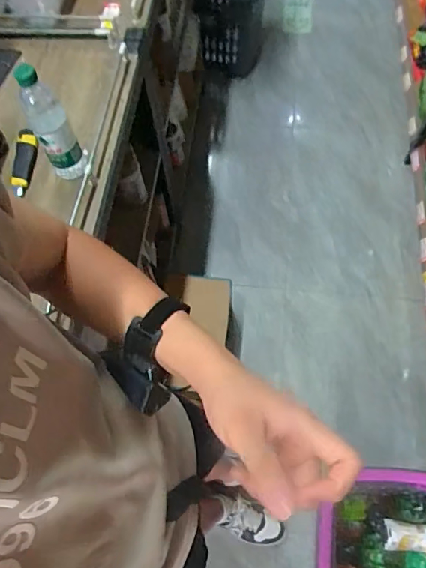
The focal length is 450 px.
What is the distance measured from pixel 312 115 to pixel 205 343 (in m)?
1.923

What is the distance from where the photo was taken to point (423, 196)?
1.763 metres

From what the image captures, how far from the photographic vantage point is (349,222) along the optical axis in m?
1.843

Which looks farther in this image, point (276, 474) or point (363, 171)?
point (363, 171)

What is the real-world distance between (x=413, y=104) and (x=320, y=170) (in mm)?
456

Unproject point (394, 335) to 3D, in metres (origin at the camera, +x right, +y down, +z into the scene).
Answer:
(0.646, 0.182, 1.586)

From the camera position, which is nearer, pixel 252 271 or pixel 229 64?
pixel 252 271

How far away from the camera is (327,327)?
1672 millimetres

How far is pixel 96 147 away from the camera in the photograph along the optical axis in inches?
33.88

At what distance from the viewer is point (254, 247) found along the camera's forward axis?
1.794m

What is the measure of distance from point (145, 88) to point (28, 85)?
1.796ft

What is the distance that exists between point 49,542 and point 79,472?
56 mm

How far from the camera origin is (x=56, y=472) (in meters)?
0.331

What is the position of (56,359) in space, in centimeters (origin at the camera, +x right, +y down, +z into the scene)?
(-12.5, 6.0, 35.7)

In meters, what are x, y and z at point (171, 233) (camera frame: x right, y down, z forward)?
(-0.156, -0.189, 1.671)

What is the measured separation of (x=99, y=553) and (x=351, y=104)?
6.842 ft

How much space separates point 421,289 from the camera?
5.444 ft

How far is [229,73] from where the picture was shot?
209.3 cm

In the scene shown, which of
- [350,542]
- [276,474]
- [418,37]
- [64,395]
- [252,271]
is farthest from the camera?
[418,37]

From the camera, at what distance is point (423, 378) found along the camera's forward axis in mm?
1527

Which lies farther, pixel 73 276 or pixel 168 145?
pixel 168 145

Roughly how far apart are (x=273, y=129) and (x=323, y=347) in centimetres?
101.3

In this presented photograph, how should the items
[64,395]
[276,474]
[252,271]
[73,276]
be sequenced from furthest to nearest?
[252,271]
[73,276]
[64,395]
[276,474]
